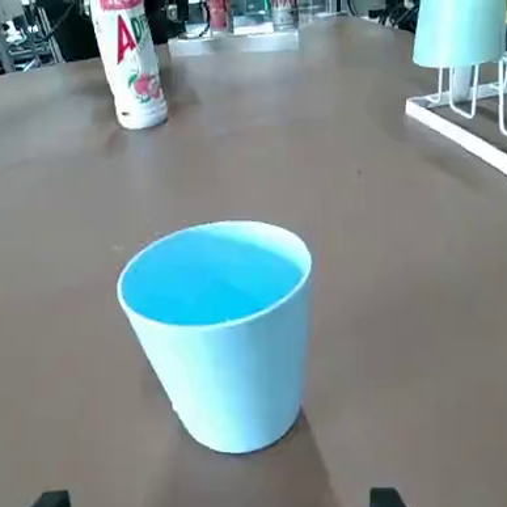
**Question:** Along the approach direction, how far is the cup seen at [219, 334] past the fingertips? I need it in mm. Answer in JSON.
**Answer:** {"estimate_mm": 26}

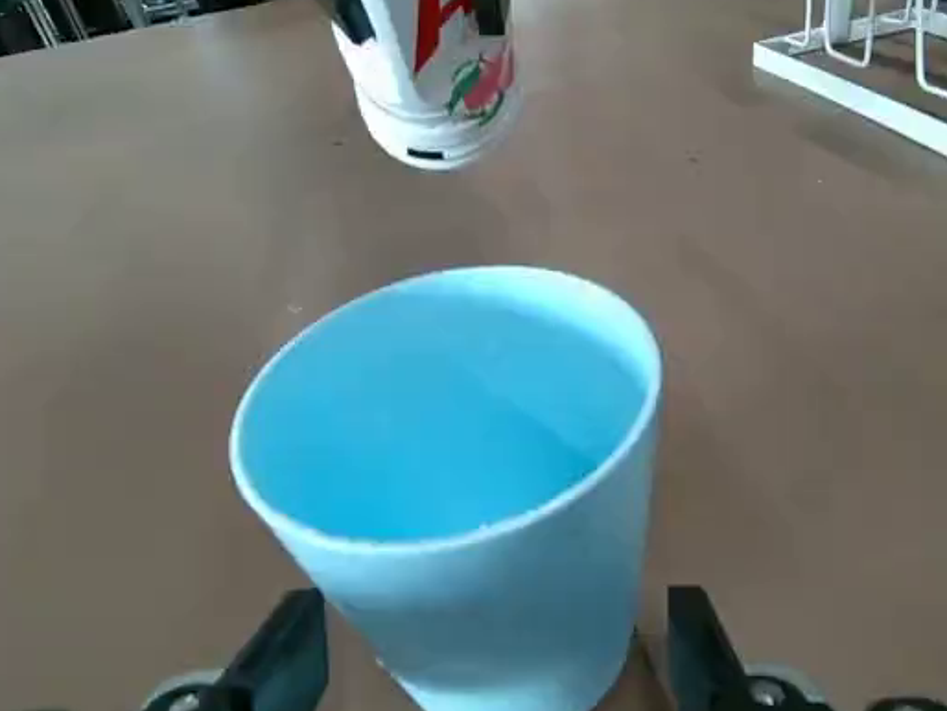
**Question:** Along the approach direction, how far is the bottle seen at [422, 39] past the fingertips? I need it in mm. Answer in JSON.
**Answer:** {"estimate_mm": 45}

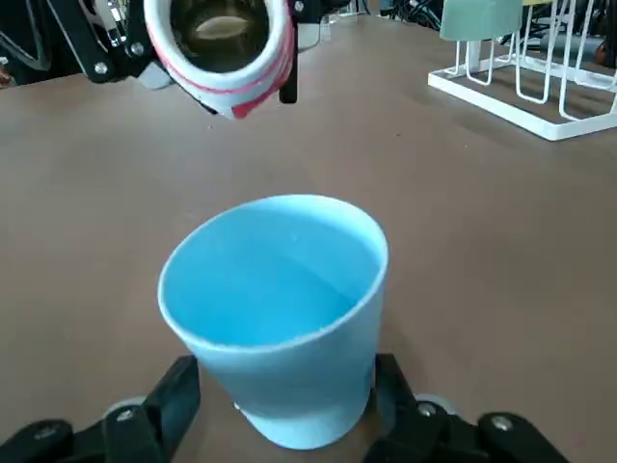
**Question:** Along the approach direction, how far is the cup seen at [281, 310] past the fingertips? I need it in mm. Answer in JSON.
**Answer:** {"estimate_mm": 18}

